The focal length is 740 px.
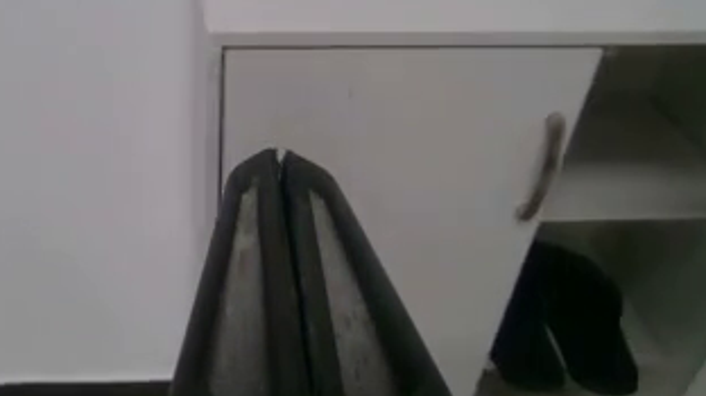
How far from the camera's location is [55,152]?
0.767 m

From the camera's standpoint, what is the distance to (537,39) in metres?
0.476

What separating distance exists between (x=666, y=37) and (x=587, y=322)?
1.405ft

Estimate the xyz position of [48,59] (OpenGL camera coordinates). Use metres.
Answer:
(-0.303, 0.139, -0.702)

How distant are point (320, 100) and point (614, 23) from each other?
0.185 meters

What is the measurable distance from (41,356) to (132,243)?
0.813 feet

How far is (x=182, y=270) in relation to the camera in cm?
89.3

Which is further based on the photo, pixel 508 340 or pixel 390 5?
pixel 508 340

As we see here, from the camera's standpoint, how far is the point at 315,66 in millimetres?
449

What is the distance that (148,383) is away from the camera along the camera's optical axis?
1.023 meters

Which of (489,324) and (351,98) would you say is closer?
(351,98)

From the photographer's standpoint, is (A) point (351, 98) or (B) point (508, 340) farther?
(B) point (508, 340)

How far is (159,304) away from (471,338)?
1.483 ft

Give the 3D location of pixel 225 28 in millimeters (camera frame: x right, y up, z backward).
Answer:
(-74, 98, -424)

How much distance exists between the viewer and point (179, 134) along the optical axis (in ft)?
2.560

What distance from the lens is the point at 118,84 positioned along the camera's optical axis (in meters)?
0.733

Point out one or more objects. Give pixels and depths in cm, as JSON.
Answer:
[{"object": "thin white shelf", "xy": [652, 182], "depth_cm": 73.4}]

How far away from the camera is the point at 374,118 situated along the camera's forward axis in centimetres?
48.3
